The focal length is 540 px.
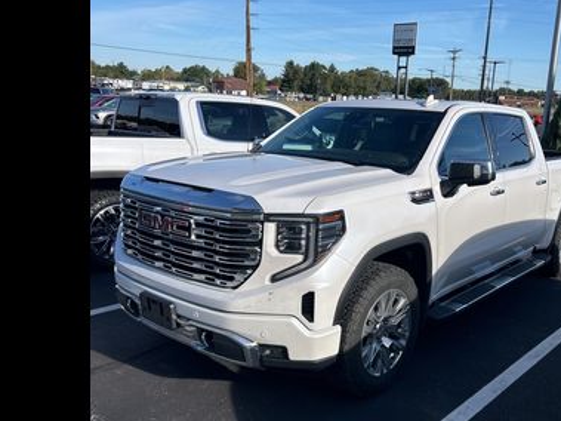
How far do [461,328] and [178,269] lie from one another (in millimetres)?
2517

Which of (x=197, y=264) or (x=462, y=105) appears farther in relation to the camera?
(x=462, y=105)

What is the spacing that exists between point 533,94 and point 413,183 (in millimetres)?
79237

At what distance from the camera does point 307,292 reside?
2882 mm

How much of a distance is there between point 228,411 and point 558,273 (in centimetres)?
435

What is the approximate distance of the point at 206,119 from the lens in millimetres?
6879

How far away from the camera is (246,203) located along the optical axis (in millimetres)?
2990

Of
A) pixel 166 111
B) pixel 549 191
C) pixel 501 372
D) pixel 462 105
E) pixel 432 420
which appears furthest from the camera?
pixel 166 111

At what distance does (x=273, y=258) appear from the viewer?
2.94 metres

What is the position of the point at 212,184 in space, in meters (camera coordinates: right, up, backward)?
(-0.39, 0.15, -3.26)

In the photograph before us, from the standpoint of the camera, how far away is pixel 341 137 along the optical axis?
14.7 feet

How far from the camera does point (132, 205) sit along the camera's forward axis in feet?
12.2

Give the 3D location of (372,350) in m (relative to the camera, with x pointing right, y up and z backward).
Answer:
(0.56, -0.86, -3.30)

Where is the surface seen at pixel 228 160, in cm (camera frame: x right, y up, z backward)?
(-37, 36, -405)

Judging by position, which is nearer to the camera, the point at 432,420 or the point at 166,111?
the point at 432,420

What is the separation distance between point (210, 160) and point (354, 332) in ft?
5.59

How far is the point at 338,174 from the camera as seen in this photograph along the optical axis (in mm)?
3518

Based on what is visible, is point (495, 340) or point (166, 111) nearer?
point (495, 340)

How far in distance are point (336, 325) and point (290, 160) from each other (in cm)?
148

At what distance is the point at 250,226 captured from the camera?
9.73 feet

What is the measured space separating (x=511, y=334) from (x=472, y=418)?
56.4 inches

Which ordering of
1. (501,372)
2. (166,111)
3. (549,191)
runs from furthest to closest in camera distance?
(166,111)
(549,191)
(501,372)

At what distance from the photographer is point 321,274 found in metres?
2.90
